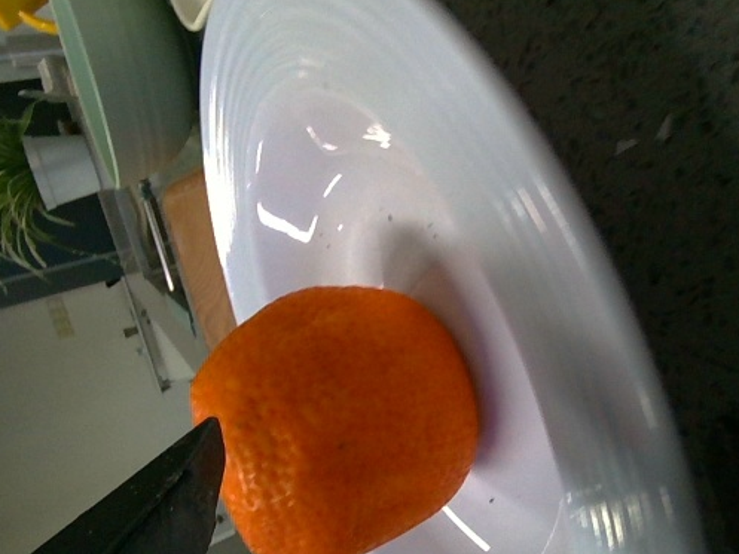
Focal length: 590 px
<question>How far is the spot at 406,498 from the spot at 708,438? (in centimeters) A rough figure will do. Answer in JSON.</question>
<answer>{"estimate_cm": 7}</answer>
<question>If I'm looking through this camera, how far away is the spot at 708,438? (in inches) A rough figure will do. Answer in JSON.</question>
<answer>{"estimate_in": 4}</answer>
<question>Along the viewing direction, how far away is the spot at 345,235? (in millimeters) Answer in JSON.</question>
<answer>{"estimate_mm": 190}</answer>
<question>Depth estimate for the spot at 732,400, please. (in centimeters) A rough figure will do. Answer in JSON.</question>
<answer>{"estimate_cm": 9}</answer>
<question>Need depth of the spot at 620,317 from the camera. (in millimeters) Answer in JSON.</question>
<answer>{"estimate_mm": 65}</answer>
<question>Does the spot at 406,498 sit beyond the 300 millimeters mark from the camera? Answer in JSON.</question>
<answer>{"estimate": false}</answer>
